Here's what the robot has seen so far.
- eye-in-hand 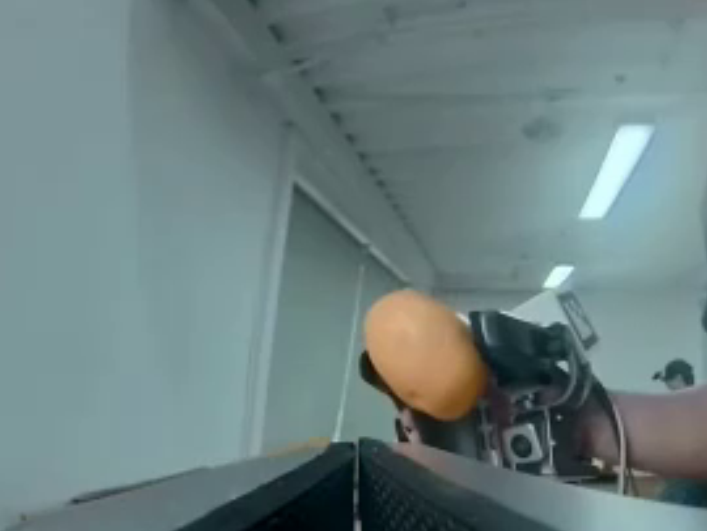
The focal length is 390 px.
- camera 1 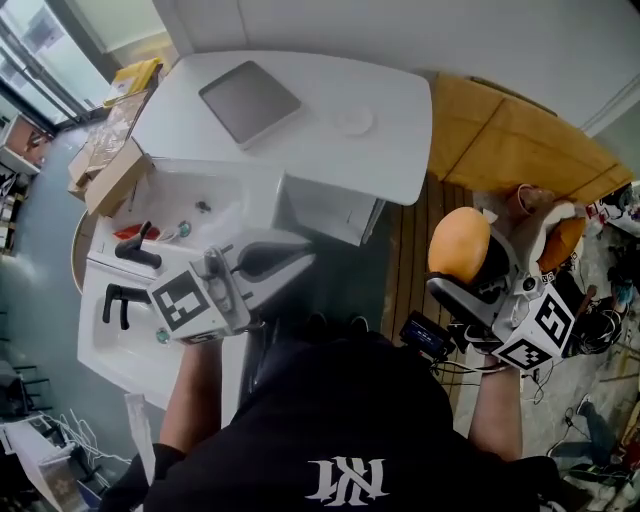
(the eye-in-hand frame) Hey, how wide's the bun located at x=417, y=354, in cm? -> 8.5 cm.
